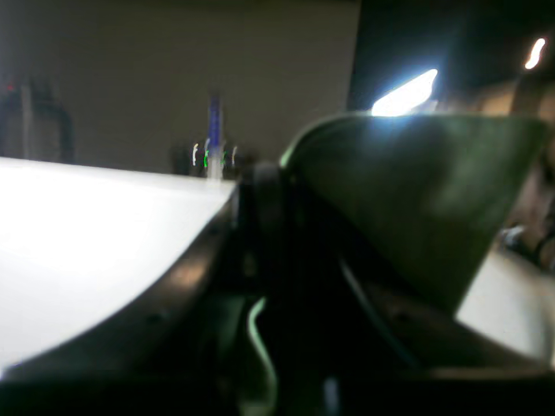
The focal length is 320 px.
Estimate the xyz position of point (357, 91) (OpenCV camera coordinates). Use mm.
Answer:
(676, -989, 2666)

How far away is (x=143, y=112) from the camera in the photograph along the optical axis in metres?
2.428

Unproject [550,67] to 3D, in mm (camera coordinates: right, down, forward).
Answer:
(2388, -1234, 2707)

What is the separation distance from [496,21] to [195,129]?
2719 millimetres

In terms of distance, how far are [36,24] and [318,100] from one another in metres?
2.096

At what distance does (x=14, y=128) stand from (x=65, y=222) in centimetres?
239.7

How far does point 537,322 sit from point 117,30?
9.259 ft

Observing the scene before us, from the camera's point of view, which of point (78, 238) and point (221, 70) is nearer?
point (78, 238)

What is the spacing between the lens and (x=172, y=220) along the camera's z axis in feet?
1.918

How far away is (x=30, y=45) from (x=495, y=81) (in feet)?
12.337

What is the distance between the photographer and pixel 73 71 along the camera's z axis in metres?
2.320

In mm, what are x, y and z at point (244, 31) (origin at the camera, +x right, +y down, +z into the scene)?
(-247, -1332, 2391)

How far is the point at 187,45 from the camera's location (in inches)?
93.33

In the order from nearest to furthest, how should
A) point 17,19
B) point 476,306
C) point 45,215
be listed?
point 476,306, point 45,215, point 17,19

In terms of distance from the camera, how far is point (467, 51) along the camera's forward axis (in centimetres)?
274.1

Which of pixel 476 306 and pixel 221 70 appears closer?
pixel 476 306

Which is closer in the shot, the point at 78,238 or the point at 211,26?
the point at 78,238

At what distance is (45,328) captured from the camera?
63.8 cm

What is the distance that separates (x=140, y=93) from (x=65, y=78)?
52.3cm

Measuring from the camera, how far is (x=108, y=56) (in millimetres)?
2332

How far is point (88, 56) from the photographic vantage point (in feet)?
7.601

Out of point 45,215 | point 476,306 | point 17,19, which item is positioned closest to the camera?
point 476,306

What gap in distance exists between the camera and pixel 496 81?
2.805 metres
